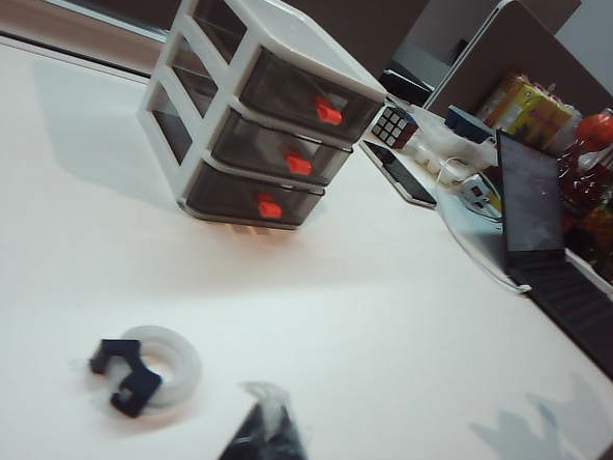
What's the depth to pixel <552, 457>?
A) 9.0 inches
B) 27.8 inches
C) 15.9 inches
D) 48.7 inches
C
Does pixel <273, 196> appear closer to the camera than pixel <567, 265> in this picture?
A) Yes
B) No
A
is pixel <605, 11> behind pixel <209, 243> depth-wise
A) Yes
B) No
A
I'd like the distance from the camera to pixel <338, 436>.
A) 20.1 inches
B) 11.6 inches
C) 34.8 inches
B
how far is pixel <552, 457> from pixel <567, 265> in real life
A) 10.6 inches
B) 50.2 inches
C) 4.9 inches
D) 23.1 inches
D
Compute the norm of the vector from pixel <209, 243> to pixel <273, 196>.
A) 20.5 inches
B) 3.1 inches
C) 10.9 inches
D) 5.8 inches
B
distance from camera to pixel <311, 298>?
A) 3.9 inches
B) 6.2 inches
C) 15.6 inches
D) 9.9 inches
C
